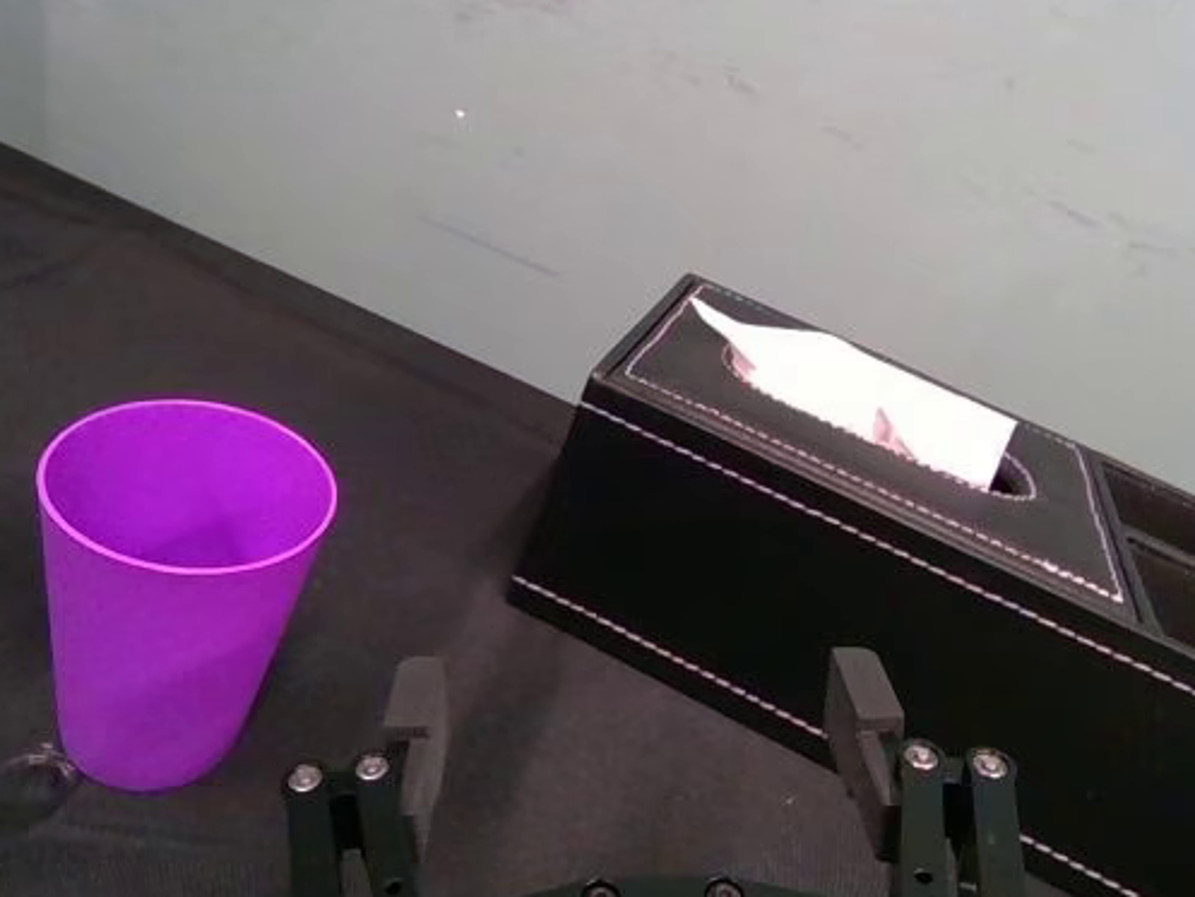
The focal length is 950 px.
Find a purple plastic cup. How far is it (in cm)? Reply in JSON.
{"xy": [186, 508], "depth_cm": 24.9}
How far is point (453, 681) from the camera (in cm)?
29.4
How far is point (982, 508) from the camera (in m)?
0.30
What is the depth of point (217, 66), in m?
0.77
